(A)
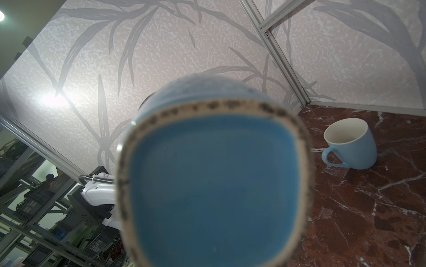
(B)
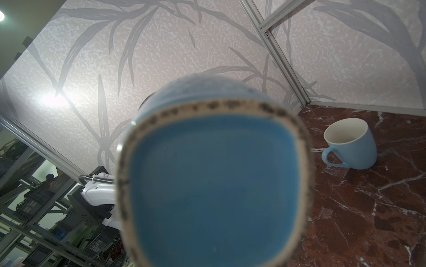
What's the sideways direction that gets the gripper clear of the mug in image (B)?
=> left
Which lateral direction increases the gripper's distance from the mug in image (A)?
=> left
